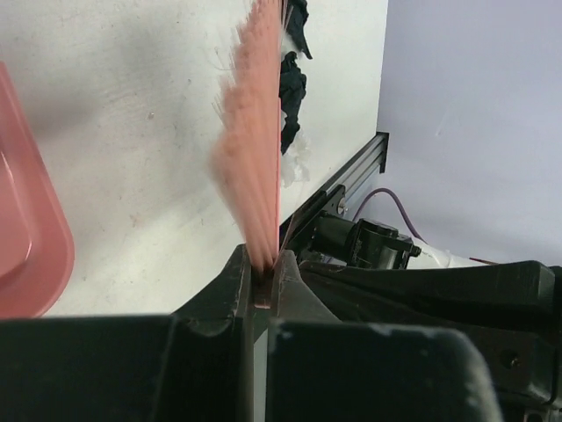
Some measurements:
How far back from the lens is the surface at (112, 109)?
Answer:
about 21.8 cm
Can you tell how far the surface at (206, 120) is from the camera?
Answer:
about 29.0 cm
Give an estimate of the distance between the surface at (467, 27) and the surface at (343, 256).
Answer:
about 40.9 cm
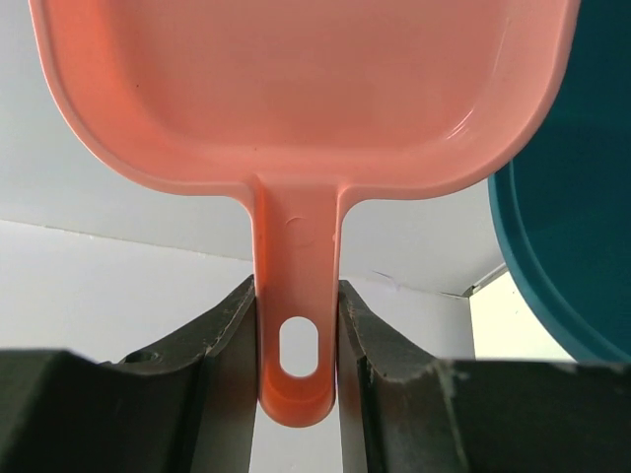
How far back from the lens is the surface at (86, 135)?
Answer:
about 10.5 cm
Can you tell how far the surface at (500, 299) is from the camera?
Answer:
about 62.0 cm
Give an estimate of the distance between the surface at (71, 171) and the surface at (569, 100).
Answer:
about 60.1 cm
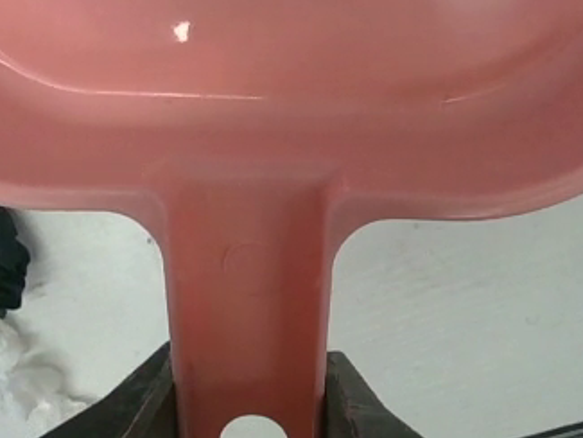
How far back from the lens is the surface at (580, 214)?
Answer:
about 26.0 cm
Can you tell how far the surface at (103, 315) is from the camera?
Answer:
about 28.0 cm
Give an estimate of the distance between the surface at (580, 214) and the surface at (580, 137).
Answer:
about 16.5 cm
